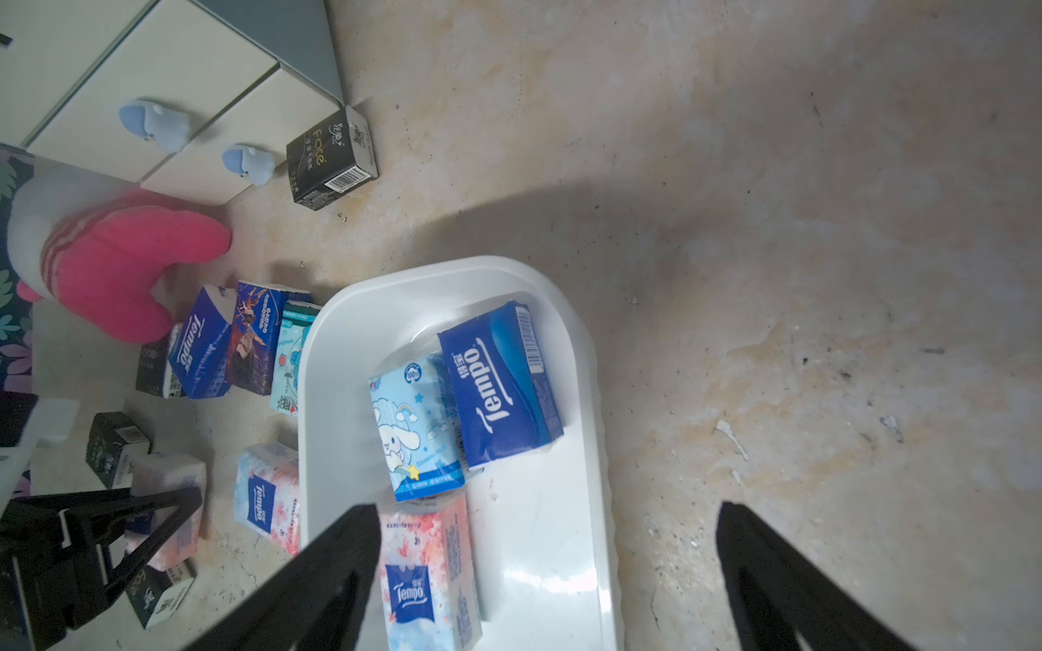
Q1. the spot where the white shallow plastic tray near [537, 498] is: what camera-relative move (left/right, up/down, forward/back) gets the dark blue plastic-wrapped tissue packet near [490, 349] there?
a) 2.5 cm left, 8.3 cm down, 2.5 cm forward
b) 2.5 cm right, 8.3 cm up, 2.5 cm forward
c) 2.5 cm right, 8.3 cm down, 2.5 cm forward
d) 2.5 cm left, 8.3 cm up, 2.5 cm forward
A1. c) 2.5 cm right, 8.3 cm down, 2.5 cm forward

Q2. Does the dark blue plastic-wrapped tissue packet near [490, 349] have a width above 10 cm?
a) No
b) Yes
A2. a) No

